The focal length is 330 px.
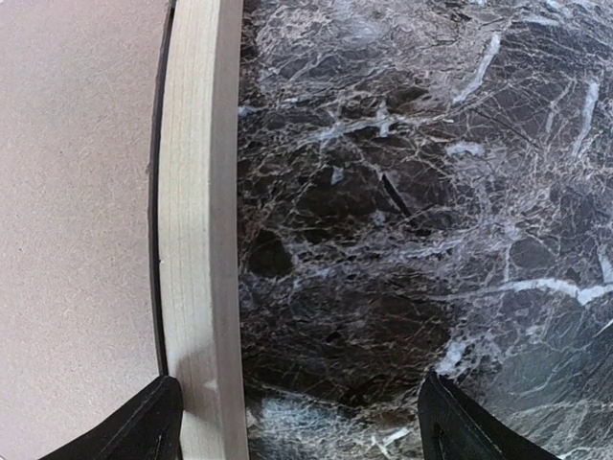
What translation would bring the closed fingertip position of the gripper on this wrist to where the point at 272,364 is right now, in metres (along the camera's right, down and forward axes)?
(-0.010, -0.001, 0.023)

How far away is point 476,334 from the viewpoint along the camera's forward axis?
0.105 meters

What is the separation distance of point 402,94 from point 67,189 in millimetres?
143

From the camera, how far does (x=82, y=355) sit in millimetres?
116

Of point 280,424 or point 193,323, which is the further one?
point 280,424

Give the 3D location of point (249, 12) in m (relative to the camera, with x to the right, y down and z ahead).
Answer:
(-0.020, -0.091, 0.117)

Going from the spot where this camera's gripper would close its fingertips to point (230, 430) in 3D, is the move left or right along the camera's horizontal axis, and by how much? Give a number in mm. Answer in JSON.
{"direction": "left", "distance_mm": 24}

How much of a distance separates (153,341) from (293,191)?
3.03 inches

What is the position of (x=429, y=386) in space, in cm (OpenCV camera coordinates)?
(4.3, 5.1, 9.3)

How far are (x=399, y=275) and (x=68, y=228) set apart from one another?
0.444 ft

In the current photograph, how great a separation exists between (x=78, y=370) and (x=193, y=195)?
0.103 m

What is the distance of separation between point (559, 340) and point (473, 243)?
0.197 feet

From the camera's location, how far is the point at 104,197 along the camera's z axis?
11.6cm

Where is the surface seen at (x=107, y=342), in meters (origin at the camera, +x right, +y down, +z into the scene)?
(-0.078, 0.046, 0.114)

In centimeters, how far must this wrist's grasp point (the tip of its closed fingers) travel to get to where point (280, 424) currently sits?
3.5

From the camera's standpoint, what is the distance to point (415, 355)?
0.355ft

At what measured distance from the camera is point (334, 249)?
0.369 feet

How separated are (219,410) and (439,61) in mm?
147

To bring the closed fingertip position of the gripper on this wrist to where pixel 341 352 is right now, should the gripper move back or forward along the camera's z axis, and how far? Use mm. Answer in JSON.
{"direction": "forward", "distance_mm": 19}

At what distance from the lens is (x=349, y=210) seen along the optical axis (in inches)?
4.40

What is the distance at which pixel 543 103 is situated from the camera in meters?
0.099

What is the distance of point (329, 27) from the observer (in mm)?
112

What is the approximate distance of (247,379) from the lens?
118 mm
